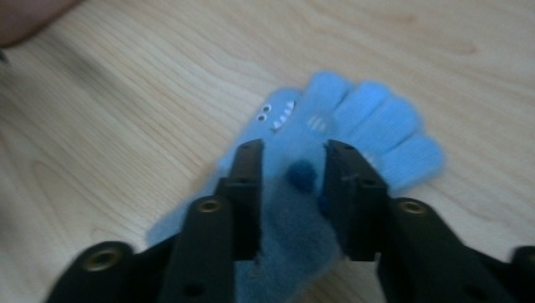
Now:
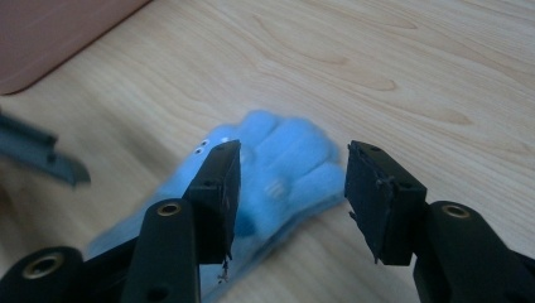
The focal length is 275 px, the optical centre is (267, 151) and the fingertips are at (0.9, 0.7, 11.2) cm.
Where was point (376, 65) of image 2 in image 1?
[449, 23]
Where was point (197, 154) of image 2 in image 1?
[261, 121]
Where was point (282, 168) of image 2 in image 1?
[367, 140]
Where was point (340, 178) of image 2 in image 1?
[438, 153]
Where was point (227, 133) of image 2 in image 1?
[293, 97]
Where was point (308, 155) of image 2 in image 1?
[394, 126]
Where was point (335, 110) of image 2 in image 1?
[408, 74]
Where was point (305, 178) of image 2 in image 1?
[396, 152]
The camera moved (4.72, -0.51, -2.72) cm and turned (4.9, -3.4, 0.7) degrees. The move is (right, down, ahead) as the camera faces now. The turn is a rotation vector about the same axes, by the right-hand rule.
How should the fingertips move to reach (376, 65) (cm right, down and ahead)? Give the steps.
Match in image 1: (449, 23)
Lens distortion: small
Corrected for the turn = (449, 23) rotated by (-4.9, 3.4, -0.7) degrees = (465, 44)
Shift in x = 465 - 376 = 89 px
Pixels from centre = 465 - 267 = 198 px
Depth = (focal length * move right - pixels from centre * move ahead) / shift = (275 * 4.72 - 198 * (-2.72)) / 89 = (1298 - (-538.56)) / 89 = 1836.56 / 89 = 20.6 cm
Right of the camera = (x - centre x) * depth / focal length = (376 - 267) * 20.6 / 275 = 8.2 cm
Down from the camera = (y - centre y) * depth / focal length = (65 - 151) * 20.6 / 275 = -6.4 cm
Offset = (right, down, depth) - fingertips = (8.2, -6.4, 20.6) - (0.9, 0.7, 11.2) = (7.3, -7.1, 9.4) cm
Between the fingers? no
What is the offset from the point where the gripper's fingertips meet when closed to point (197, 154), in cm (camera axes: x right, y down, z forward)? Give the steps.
Match in image 1: (261, 121)
Lens distortion: small
Corrected for the turn = (261, 121) rotated by (-4.9, 3.4, -0.7) degrees = (277, 145)
Shift in x = 277 - 197 = 80 px
Pixels from centre = 277 - 267 = 10 px
Depth = (focal length * move right - pixels from centre * move ahead) / shift = (275 * 4.72 - 10 * (-2.72)) / 80 = (1298 - (-27.2)) / 80 = 1325.2 / 80 = 16.6 cm
Right of the camera = (x - centre x) * depth / focal length = (197 - 267) * 16.6 / 275 = -4.2 cm
Down from the camera = (y - centre y) * depth / focal length = (154 - 151) * 16.6 / 275 = 0.2 cm
Offset = (right, down, depth) - fingertips = (-4.2, 0.2, 16.6) - (0.9, 0.7, 11.2) = (-5.1, -0.5, 5.4) cm
Between the fingers? no
